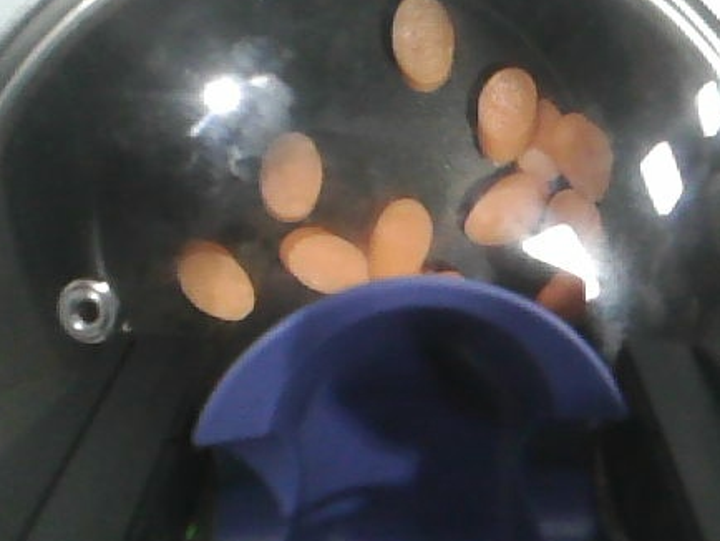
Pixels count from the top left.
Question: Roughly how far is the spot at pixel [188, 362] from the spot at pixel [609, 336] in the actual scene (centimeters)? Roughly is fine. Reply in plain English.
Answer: The direct distance between the spot at pixel [188, 362] and the spot at pixel [609, 336] works out to 16cm.

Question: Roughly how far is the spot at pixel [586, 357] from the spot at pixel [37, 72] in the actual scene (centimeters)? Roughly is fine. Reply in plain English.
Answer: The direct distance between the spot at pixel [586, 357] and the spot at pixel [37, 72] works out to 10cm.

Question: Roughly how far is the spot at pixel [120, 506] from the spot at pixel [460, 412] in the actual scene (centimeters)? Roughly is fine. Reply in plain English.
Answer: The direct distance between the spot at pixel [120, 506] and the spot at pixel [460, 412] works out to 5cm.

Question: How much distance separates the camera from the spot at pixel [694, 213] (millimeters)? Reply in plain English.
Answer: Seen from the camera, the spot at pixel [694, 213] lies at a depth of 199mm.

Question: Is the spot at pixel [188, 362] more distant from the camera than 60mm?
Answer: Yes.

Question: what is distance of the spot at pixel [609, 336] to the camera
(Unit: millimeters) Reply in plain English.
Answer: The z-distance from the camera to the spot at pixel [609, 336] is 236mm.

